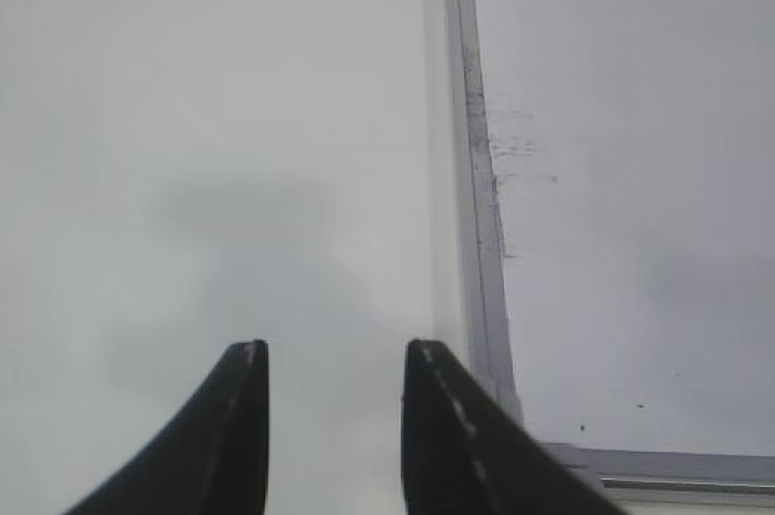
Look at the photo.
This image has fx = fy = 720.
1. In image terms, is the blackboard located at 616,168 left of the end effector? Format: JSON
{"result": false}
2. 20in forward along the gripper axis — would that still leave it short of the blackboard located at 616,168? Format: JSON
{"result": false}
